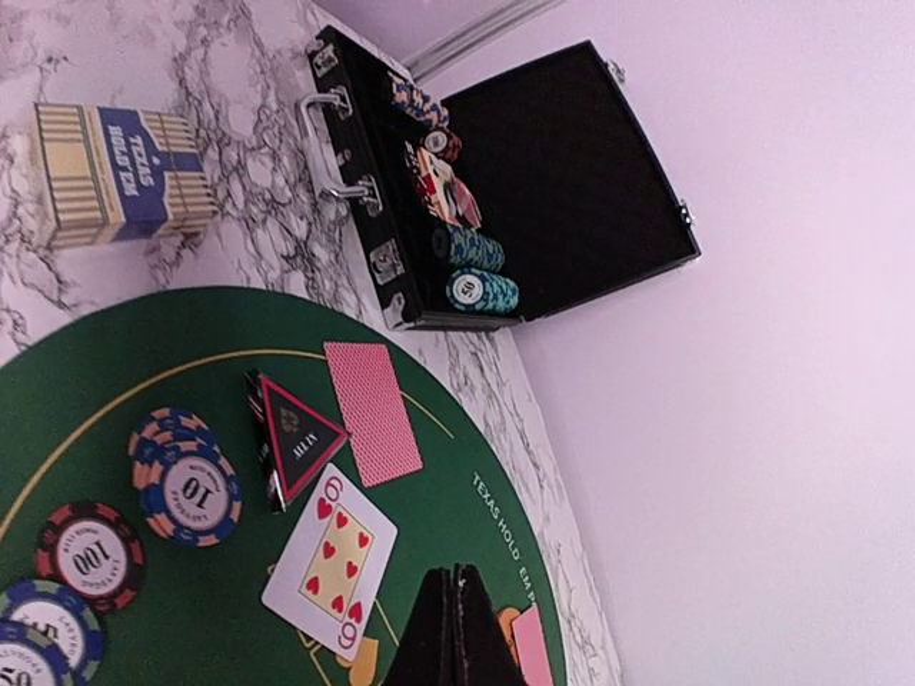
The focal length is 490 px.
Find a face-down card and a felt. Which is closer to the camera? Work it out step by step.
Face-down card: at (373, 412), depth ≈ 30.2 cm
Felt: at (215, 373), depth ≈ 21.2 cm
Comparison: 21.2 < 30.2
Closer to the camera: felt
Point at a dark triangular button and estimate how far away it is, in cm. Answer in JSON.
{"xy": [293, 438], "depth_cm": 22.6}
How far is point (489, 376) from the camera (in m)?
0.477
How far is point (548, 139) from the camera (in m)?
0.521
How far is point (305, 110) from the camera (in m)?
0.343
